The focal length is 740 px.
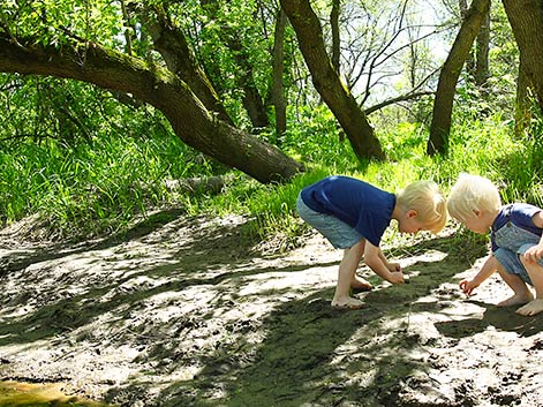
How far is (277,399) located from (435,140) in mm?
6500

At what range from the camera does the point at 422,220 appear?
4.71 m

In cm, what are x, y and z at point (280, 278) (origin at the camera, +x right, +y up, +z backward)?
(7, -58, -570)

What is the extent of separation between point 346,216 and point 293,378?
4.31 feet

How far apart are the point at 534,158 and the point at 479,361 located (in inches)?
120

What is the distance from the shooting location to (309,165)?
9.35 meters

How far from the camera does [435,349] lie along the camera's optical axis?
391 cm

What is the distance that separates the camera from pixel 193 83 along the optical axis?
9997 millimetres

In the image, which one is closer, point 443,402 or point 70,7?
point 443,402

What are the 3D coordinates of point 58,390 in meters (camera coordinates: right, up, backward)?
(-1.31, -1.15, -4.62)

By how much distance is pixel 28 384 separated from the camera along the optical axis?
4.80 m

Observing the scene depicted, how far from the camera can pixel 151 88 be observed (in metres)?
8.19

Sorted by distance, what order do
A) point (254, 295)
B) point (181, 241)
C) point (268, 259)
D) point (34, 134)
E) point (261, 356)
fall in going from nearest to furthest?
point (261, 356)
point (254, 295)
point (268, 259)
point (181, 241)
point (34, 134)

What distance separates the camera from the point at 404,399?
349 cm

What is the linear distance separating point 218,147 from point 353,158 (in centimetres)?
209

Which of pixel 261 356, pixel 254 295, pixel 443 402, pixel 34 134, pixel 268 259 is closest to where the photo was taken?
pixel 443 402

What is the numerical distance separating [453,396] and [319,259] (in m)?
2.82

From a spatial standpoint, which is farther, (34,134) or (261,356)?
(34,134)

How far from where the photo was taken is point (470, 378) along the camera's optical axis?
3.56m

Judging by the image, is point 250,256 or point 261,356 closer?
point 261,356

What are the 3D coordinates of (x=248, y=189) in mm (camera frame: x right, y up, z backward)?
(-266, 160, -8750)

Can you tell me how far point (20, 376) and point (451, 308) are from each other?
2842 mm

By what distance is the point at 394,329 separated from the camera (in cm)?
422
